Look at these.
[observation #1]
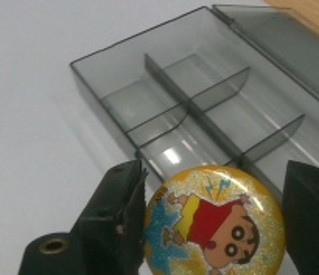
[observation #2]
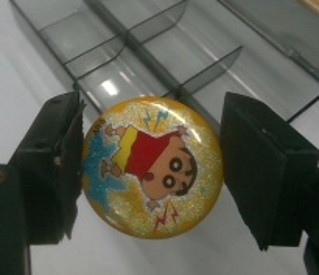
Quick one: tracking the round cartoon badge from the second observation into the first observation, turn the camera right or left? Right.
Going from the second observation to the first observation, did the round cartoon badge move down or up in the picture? Down.
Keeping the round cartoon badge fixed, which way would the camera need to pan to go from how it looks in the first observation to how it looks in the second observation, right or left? Right.
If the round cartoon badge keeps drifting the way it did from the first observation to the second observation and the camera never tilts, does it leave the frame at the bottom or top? Top.
